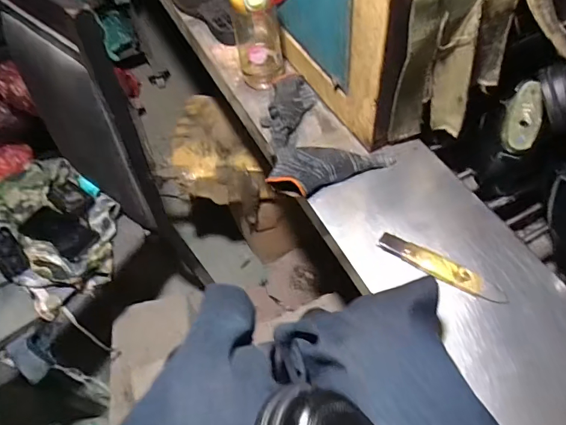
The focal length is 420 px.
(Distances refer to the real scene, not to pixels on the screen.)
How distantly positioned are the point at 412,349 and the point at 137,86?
70.10 inches

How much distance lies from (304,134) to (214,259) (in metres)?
0.792

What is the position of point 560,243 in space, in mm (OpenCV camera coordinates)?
(376, 42, 571)

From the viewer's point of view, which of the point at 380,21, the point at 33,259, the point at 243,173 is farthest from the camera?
the point at 243,173

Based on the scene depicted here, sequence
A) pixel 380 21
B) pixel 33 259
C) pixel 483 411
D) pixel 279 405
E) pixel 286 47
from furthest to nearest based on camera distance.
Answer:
pixel 33 259, pixel 286 47, pixel 380 21, pixel 483 411, pixel 279 405

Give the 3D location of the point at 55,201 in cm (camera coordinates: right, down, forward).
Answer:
(-50.9, -2.4, 94.5)

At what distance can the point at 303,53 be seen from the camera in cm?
70.4

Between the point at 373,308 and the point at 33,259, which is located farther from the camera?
the point at 33,259

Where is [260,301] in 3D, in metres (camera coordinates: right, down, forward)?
(-0.068, 0.264, 1.256)

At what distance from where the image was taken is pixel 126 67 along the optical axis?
178.6cm

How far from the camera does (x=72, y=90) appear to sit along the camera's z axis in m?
0.721

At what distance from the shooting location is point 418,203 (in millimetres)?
613

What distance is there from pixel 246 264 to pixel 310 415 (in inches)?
43.68

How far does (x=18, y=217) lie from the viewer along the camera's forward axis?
0.938 m

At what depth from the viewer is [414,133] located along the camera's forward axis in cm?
65.1

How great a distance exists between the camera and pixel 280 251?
1.244 metres

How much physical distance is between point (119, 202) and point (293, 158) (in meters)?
0.475

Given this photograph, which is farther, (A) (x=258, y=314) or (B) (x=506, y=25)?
(A) (x=258, y=314)

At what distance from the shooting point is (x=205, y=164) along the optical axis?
1035mm

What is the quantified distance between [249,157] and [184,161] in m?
0.161

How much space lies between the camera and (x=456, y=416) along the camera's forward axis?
0.350 meters

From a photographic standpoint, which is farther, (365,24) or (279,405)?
(365,24)

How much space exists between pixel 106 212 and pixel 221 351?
626mm
